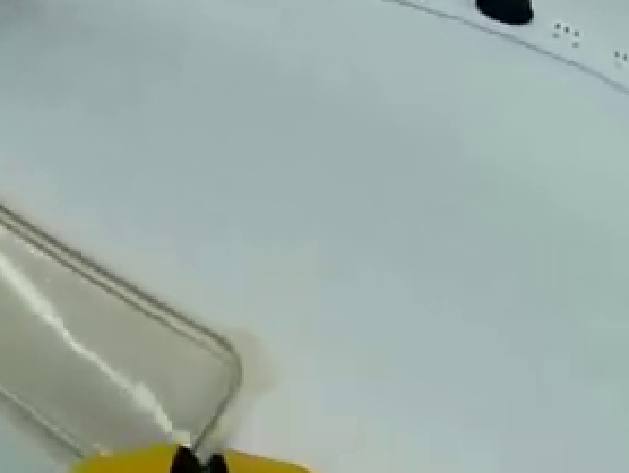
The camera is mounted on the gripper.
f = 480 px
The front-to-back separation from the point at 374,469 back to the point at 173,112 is 9.2 centimeters.
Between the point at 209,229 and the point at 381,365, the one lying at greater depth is the point at 209,229.
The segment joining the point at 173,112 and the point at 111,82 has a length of 5.2 centimeters.
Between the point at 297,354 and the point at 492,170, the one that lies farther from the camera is the point at 492,170.
